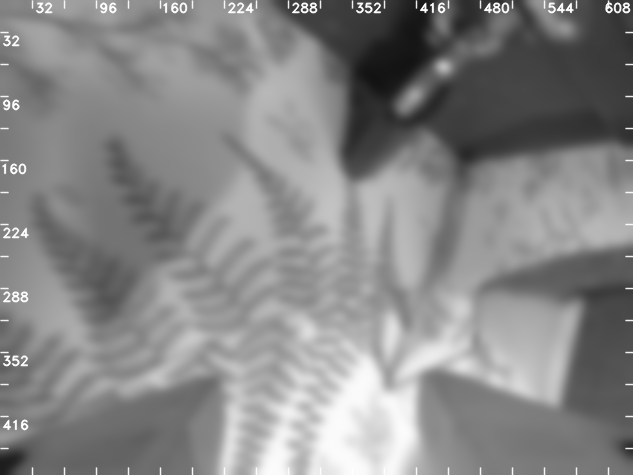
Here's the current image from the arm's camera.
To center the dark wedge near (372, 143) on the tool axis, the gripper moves 0.01 m right and 0.03 m up.
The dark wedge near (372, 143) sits 0.13 m from the camera.
